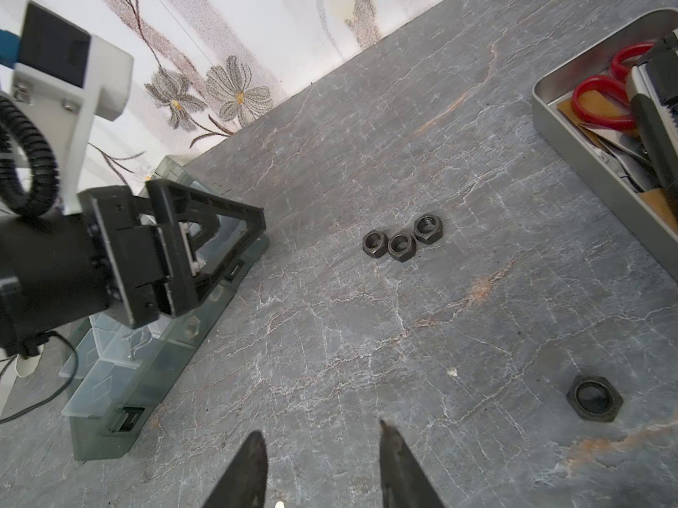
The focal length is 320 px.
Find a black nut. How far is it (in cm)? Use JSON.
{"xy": [597, 402], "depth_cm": 17.1}
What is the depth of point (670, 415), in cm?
15.8
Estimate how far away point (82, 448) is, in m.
0.332
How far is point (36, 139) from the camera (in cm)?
14.9
